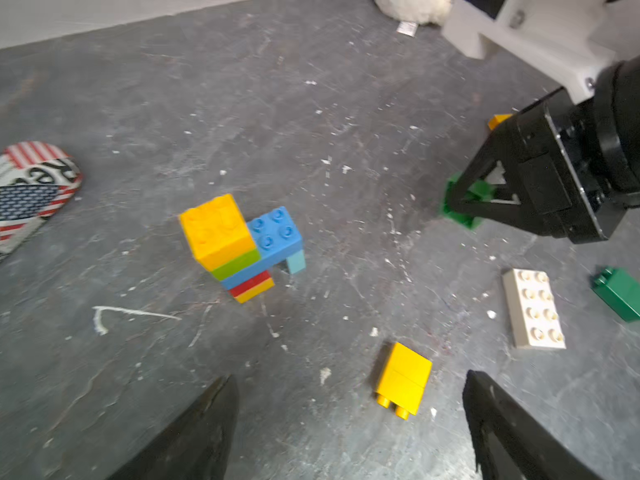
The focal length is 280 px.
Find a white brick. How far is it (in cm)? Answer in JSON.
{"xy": [534, 315], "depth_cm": 23.9}
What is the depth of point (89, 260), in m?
0.242
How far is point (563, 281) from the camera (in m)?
0.279
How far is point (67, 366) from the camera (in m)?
0.206
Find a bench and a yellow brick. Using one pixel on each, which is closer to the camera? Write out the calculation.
Bench: pixel (342, 107), depth ≈ 35.6 cm
Yellow brick: pixel (404, 378), depth ≈ 21.2 cm
Comparison: 21.2 < 35.6
Answer: yellow brick
